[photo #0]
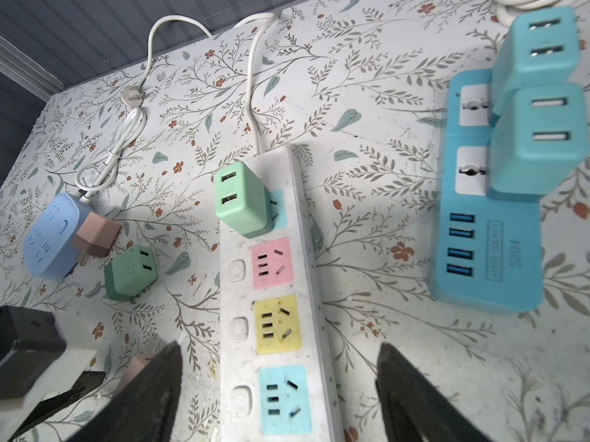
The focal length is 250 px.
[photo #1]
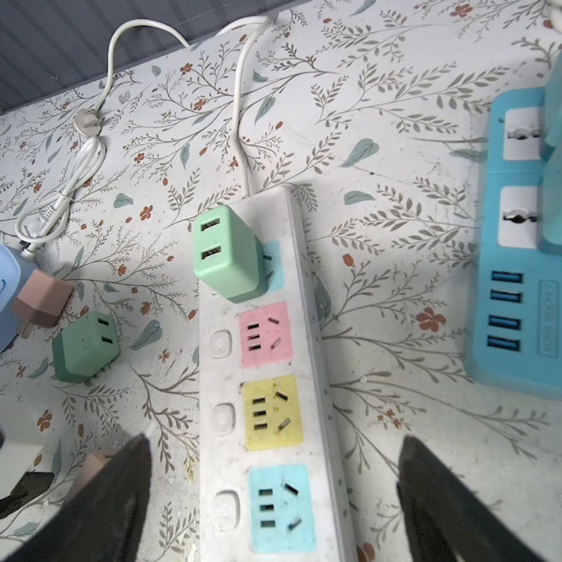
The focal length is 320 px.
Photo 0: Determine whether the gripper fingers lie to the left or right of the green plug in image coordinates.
right
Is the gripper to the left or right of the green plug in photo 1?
right
